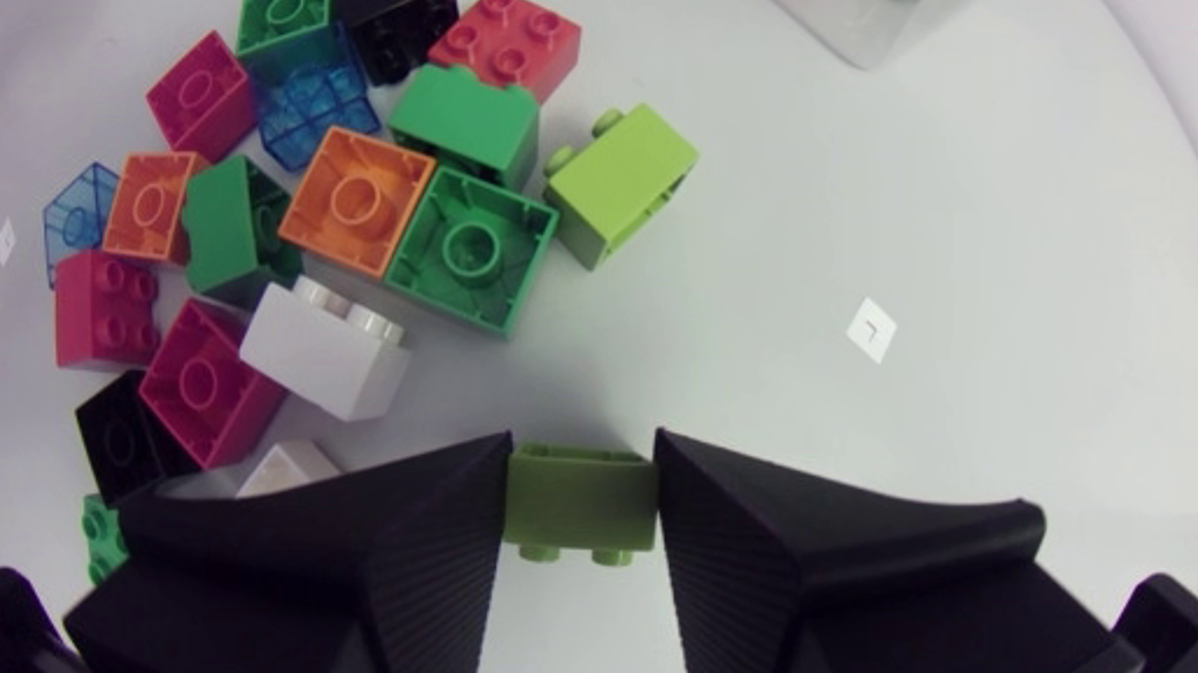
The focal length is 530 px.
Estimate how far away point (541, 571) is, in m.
0.129
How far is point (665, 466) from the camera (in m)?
0.098
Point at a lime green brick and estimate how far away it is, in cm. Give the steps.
Position in the image: (614, 180)
Edges: (585, 150), (649, 218)
Span in the image = sqrt((649 - 585)^2 + (218 - 150)^2) = 93 px
True span: about 2.1 cm
Distance from the camera = focal length * true span / span in the image = 530 * 2.1 / 93 = 12.0 cm
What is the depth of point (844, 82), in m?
0.164
